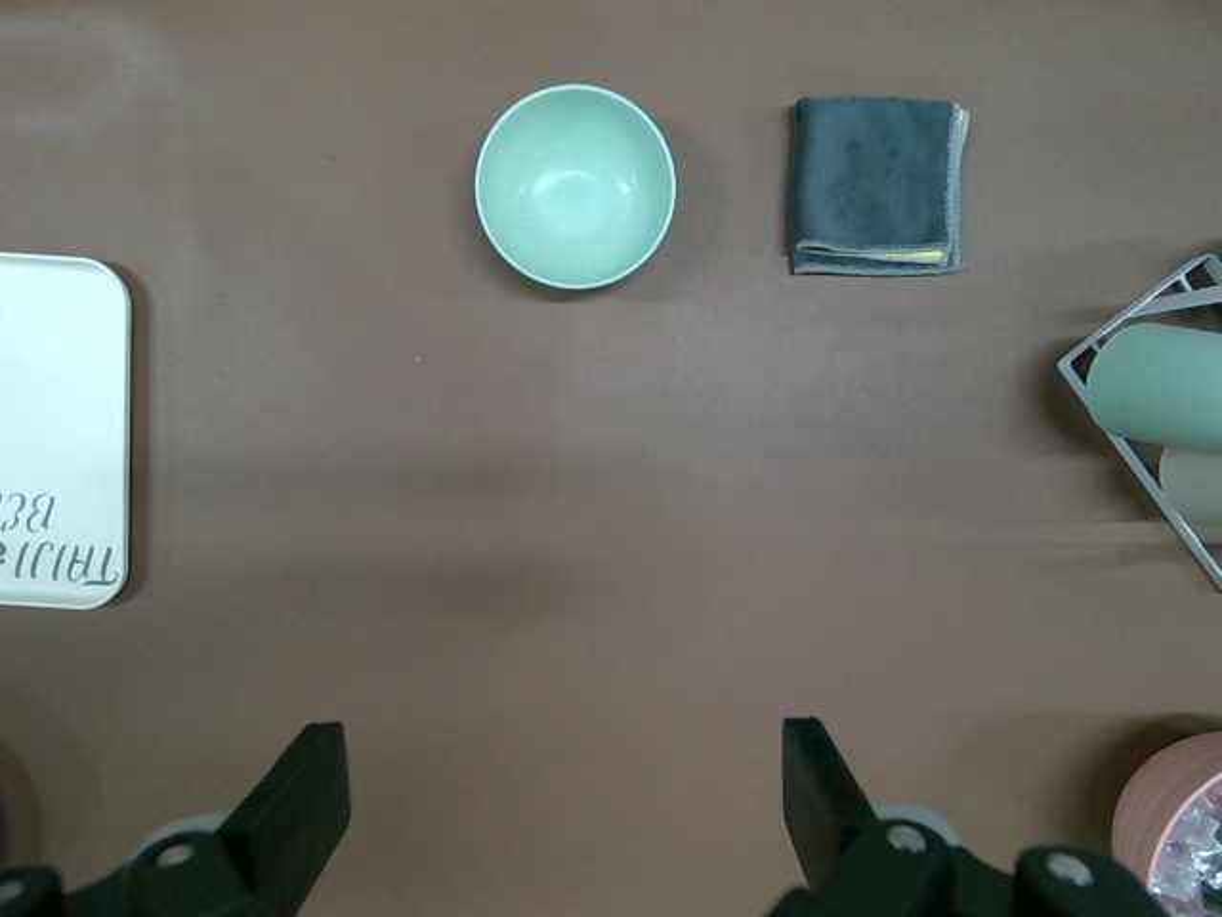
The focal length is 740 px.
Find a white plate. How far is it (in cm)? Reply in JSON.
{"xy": [65, 306], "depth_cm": 55.2}
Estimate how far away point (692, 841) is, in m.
0.583
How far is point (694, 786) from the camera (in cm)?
58.0
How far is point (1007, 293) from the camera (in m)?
0.549
